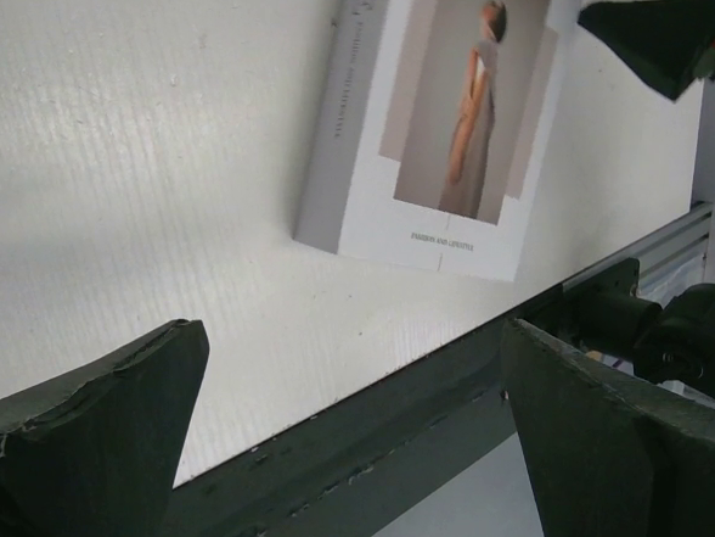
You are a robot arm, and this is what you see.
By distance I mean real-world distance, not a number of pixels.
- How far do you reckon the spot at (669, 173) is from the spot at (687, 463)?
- 61.8cm.
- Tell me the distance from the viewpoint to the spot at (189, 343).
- 13.8cm.
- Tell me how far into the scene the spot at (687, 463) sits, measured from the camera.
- 6.5cm.
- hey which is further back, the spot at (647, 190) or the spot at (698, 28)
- The spot at (647, 190).
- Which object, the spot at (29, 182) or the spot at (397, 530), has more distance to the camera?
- The spot at (397, 530).
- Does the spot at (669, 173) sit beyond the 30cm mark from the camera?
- Yep.
